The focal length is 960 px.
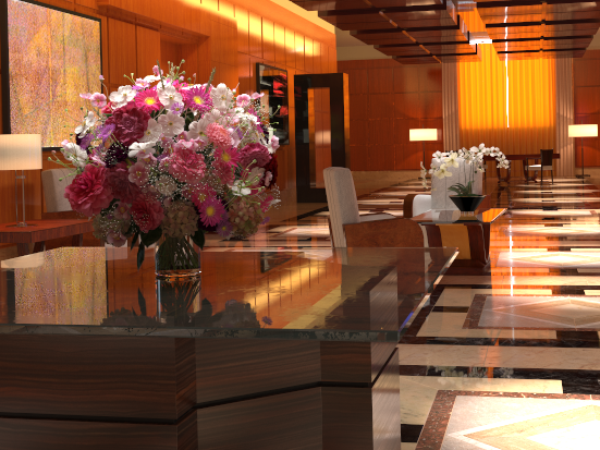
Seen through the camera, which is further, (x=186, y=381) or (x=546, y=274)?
(x=546, y=274)

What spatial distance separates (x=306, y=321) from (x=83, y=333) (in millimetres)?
503

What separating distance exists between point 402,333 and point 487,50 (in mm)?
27882

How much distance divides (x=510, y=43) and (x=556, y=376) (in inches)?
688

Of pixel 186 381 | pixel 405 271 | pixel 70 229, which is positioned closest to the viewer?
pixel 186 381

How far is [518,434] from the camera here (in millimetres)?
3783

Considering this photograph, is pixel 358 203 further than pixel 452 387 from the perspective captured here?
Yes

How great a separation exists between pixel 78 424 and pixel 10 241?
522 centimetres

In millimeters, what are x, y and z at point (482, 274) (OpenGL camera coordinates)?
(1539, -409, -8135)

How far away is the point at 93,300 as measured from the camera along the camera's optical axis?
255 cm

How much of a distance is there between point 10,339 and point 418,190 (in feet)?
67.3

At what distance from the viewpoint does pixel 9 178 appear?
8919mm

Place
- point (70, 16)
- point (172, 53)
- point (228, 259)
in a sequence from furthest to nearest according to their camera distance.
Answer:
point (172, 53) > point (70, 16) > point (228, 259)

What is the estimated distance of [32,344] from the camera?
240 centimetres

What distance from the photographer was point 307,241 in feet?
37.3

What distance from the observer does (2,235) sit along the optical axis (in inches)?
289

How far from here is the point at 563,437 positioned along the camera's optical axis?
372cm

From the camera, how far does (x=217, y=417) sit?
2488mm

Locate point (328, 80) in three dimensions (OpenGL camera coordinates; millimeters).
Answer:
(546, 2791, -18438)

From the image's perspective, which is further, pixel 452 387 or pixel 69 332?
pixel 452 387

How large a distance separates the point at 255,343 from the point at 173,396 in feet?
0.98

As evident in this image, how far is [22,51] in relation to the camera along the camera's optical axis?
9000 millimetres

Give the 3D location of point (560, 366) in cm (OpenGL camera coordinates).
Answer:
(130, -70, -485)
